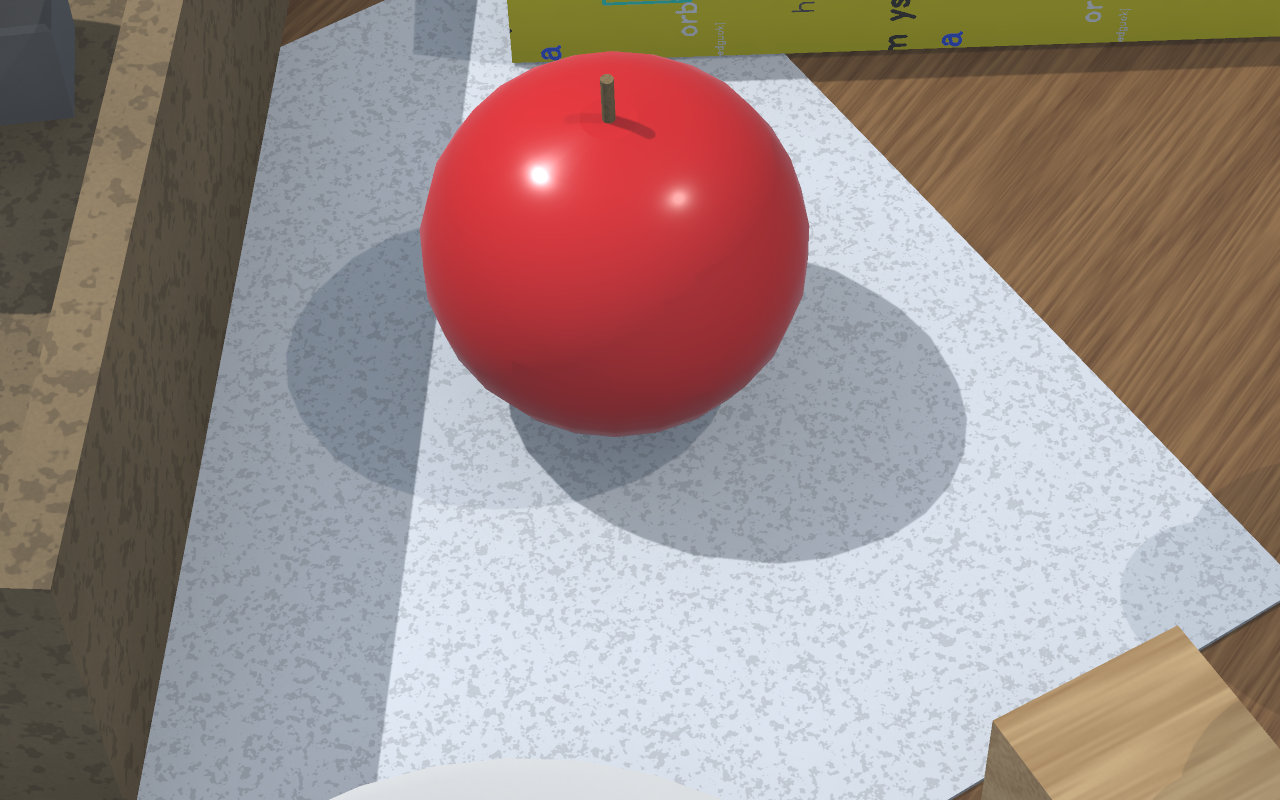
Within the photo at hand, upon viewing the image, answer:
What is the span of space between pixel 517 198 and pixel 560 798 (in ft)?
0.355

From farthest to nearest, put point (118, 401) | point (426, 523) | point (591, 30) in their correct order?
point (591, 30) > point (426, 523) > point (118, 401)

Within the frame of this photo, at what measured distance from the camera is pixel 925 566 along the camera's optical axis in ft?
1.702

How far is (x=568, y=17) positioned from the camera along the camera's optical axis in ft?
1.948

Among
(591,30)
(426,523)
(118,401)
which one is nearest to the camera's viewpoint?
(118,401)

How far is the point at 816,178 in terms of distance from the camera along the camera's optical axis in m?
0.582

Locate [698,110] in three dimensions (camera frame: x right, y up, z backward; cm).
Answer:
(1.1, 5.3, -50.3)

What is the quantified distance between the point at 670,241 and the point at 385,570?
3.44 inches

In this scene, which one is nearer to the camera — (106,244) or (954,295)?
(106,244)

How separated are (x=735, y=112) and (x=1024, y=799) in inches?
5.50

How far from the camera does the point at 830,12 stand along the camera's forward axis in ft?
1.951

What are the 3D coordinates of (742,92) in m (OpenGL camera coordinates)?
(0.023, 0.068, -0.598)

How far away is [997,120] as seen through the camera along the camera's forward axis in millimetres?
592

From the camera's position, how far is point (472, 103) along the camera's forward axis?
598 mm

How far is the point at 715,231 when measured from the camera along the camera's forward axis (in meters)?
0.494

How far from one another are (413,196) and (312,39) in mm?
54

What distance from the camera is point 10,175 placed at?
1.916 ft

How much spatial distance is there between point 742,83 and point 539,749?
0.570ft

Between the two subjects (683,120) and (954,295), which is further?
(954,295)

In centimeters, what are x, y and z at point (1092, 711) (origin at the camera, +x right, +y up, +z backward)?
(7.6, -5.2, -45.5)

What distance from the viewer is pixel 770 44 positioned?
1.974ft

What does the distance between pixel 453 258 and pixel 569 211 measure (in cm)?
2.6
